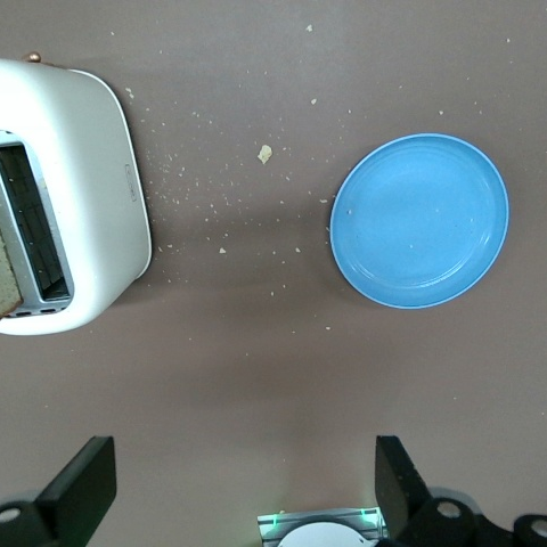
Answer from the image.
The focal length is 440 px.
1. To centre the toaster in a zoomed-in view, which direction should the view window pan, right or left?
left
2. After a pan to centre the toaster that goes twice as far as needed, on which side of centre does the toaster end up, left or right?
right
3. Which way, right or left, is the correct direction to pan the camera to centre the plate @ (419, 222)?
right
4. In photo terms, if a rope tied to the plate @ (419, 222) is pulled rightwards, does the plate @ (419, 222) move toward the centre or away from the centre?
away from the centre
